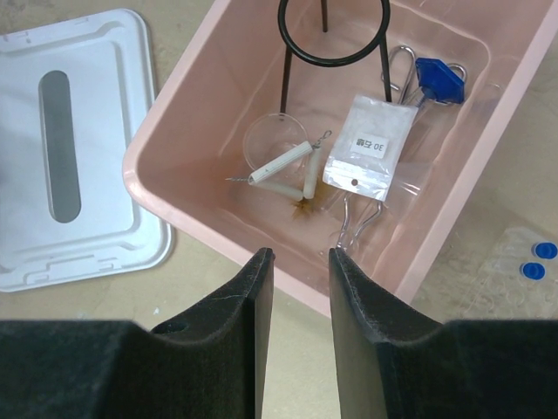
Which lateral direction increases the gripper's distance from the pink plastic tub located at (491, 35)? left
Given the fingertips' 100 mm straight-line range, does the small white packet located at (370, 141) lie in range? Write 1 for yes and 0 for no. 0
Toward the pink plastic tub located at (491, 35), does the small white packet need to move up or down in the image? up
